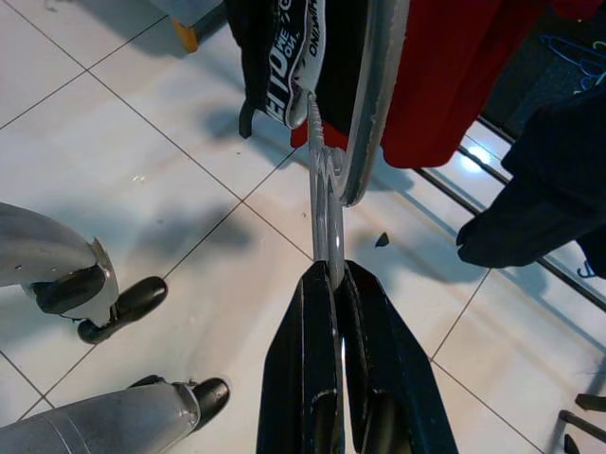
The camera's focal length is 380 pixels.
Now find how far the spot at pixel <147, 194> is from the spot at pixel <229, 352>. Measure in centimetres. 37.8 centimetres
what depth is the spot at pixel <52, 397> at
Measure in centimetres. 66.7 centimetres
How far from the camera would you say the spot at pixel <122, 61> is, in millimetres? 931 millimetres
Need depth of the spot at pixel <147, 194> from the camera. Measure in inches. 32.7 inches
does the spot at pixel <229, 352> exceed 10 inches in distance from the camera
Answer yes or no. yes
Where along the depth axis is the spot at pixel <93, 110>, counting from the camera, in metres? 0.882 metres
